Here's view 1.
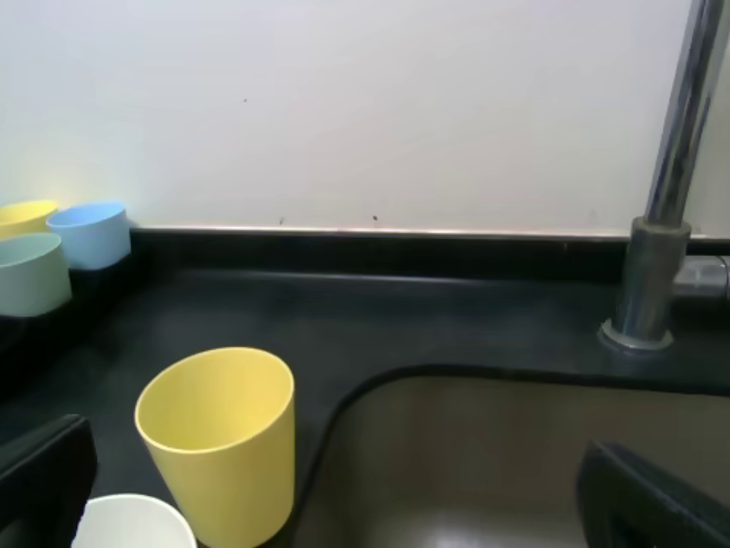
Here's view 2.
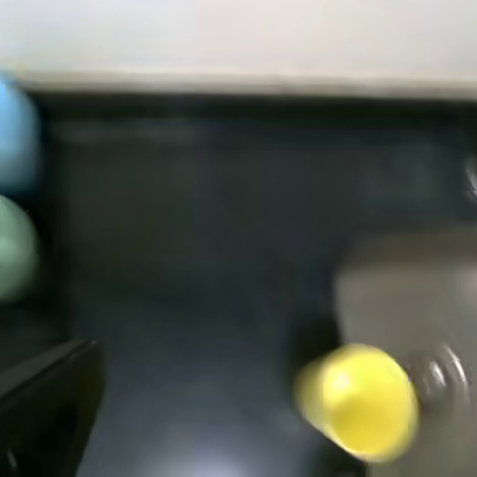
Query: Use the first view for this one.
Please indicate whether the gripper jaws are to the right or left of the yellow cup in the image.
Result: Right
